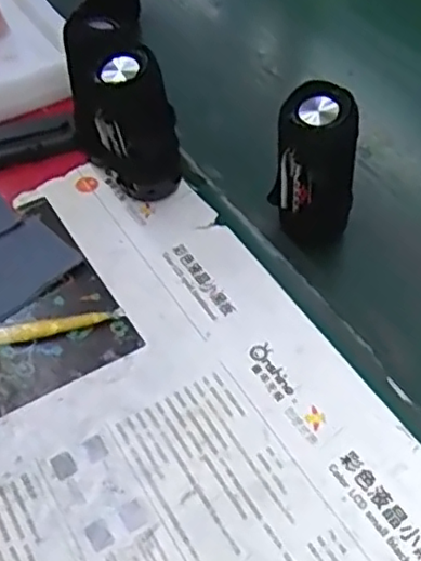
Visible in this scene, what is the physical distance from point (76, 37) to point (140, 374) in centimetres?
31.3

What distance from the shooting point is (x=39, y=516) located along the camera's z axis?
0.49m

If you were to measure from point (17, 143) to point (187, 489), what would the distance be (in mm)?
417

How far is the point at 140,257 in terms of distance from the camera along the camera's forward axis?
645mm

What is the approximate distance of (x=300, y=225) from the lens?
648mm

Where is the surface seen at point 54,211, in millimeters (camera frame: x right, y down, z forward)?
(-153, -68, 694)

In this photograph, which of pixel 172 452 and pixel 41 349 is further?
pixel 41 349

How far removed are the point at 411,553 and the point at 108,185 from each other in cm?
44.0

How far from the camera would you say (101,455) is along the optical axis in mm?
520

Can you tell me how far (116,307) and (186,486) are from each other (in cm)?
17.4

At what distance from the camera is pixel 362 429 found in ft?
1.71

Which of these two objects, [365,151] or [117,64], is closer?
[117,64]

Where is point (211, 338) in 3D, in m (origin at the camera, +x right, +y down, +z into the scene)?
(0.001, 0.048, 0.583)

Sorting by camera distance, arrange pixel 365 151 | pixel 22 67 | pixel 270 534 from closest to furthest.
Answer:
pixel 270 534 < pixel 365 151 < pixel 22 67

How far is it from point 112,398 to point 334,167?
0.888 feet

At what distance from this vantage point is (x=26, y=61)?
87.3 cm

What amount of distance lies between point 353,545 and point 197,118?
0.77 m

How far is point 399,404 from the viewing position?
1.739ft

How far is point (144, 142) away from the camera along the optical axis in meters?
0.63

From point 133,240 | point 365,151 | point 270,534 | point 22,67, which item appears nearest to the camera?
point 270,534

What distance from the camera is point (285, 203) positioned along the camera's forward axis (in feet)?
2.11

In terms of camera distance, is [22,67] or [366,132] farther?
[22,67]

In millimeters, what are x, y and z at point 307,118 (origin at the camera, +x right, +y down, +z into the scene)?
(81, -136, 579)
